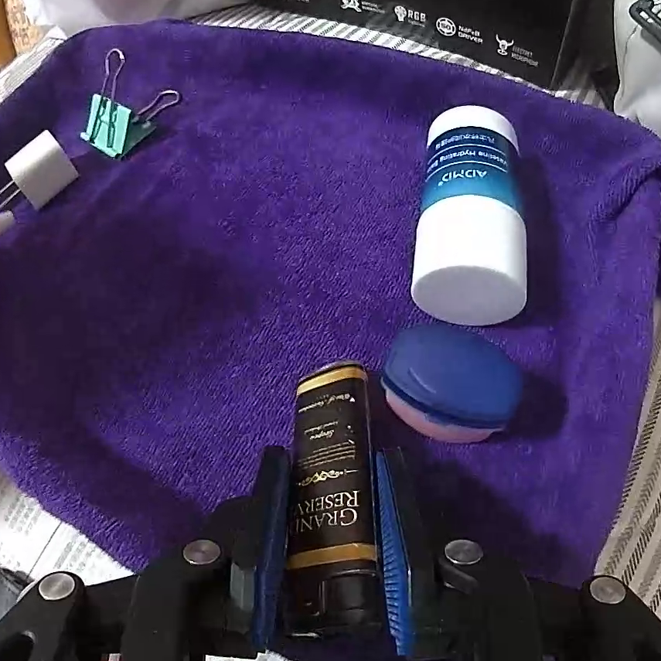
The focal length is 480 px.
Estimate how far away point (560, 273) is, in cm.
15.7
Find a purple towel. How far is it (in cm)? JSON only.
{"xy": [127, 346], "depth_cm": 16.1}
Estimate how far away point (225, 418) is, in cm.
14.6
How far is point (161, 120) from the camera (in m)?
0.215
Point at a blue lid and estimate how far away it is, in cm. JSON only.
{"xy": [453, 374], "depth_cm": 11.3}
